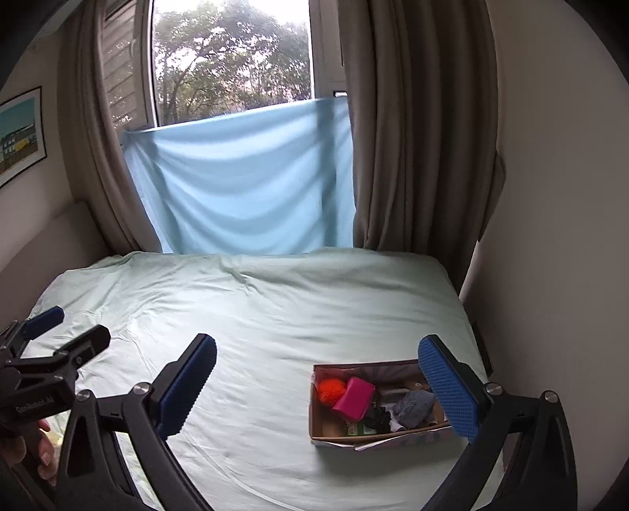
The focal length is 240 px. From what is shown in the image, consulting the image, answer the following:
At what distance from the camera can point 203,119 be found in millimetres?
901

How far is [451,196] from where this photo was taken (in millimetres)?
811

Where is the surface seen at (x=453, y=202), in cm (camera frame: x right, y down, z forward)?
(54.9, -26.3, 82.2)

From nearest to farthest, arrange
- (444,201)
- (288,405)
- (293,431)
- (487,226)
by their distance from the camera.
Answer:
1. (293,431)
2. (288,405)
3. (487,226)
4. (444,201)

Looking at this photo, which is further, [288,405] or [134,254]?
[134,254]

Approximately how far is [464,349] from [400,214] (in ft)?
1.764

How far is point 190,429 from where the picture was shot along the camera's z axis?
0.450 m

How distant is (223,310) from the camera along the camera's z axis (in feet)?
2.567

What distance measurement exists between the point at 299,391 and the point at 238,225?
918 millimetres

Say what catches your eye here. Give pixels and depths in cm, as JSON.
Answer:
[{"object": "fuzzy orange ball", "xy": [330, 388], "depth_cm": 47.6}, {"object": "magenta pouch", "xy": [353, 396], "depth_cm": 45.2}]

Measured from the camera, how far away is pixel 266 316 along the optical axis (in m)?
0.756

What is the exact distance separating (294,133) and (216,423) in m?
1.067

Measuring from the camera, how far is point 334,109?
2.723ft

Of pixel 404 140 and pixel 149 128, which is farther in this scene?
pixel 149 128

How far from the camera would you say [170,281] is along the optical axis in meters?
0.926

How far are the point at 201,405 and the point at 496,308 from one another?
100.1 cm

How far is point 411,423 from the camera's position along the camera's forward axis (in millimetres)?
403

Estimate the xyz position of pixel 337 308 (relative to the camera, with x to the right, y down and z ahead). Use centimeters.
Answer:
(7.0, 12.6, 75.3)
